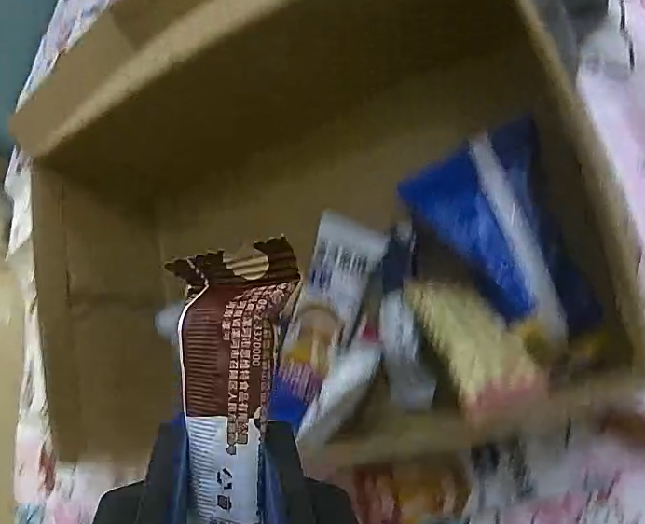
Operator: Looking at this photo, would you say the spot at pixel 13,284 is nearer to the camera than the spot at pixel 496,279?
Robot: no
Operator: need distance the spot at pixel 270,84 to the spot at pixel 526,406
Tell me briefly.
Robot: approx 20.0 cm
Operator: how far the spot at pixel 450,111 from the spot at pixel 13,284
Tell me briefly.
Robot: Estimated: 154.0 cm.
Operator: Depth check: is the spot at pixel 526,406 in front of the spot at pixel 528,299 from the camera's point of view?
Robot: yes
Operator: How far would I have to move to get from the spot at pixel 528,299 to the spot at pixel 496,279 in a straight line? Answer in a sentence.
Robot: It comes to 1.6 cm.
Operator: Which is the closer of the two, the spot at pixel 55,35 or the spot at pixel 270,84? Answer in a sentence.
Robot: That would be the spot at pixel 270,84.
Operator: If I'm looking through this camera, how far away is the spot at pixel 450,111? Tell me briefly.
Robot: Maybe 29.7 cm.
